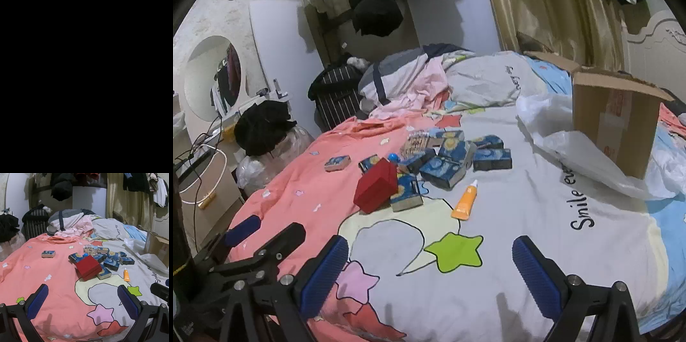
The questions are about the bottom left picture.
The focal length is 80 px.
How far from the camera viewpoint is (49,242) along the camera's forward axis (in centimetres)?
54.7

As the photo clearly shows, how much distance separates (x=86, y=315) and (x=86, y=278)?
119mm

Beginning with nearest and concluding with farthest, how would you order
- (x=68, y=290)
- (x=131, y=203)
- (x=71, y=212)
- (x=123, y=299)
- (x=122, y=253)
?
(x=123, y=299)
(x=68, y=290)
(x=122, y=253)
(x=71, y=212)
(x=131, y=203)

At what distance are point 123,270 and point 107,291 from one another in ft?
0.45

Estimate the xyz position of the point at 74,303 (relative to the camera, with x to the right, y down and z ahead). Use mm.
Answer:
(-25, 114, 186)

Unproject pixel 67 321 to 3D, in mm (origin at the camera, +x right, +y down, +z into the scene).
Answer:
(-38, 141, 144)

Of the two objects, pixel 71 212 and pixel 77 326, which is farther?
pixel 71 212

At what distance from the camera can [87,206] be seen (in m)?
1.33

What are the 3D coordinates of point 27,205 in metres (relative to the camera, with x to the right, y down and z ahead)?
(-0.963, -0.908, 0.976)

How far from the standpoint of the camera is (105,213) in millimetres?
1393

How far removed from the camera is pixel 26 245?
455 mm

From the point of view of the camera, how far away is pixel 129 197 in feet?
3.90

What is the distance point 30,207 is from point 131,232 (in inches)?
66.15

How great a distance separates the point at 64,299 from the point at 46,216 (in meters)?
1.01

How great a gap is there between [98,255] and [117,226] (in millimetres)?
553

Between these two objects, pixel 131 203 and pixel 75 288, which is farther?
pixel 131 203

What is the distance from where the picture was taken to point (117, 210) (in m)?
1.36

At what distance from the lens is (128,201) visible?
123.8 cm

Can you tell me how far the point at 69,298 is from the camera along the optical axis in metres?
0.20

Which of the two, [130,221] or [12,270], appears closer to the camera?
[12,270]

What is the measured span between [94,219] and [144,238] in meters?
0.58

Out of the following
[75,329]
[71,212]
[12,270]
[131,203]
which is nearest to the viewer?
[75,329]

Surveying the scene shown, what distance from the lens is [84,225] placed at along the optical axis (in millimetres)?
708
